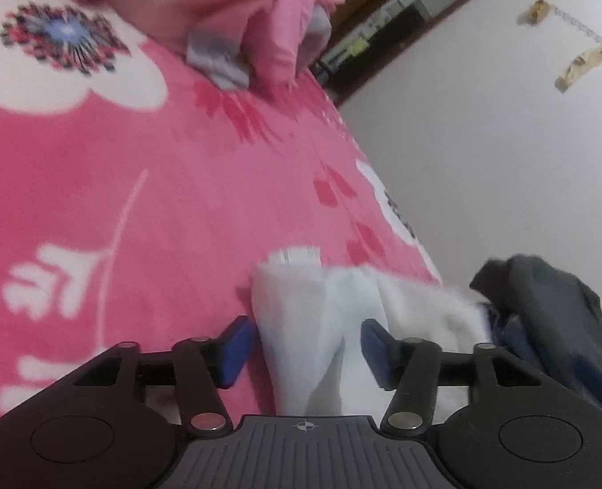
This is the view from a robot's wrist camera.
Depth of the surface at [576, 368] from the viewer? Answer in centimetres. From the lens, the surface at [576, 368] is about 18.8 cm away.
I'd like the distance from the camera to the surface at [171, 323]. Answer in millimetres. The surface at [171, 323] has a depth from the camera of 134 mm.
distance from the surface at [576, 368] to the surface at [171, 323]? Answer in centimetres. distance from the surface at [576, 368] to the surface at [171, 323] is roughly 29.1 cm
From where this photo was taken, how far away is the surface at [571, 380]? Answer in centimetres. From where the picture was taken, the surface at [571, 380] is about 18.3 cm away.
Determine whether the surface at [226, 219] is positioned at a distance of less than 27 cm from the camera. yep
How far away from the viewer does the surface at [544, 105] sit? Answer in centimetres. The surface at [544, 105] sits 102.9 cm from the camera.
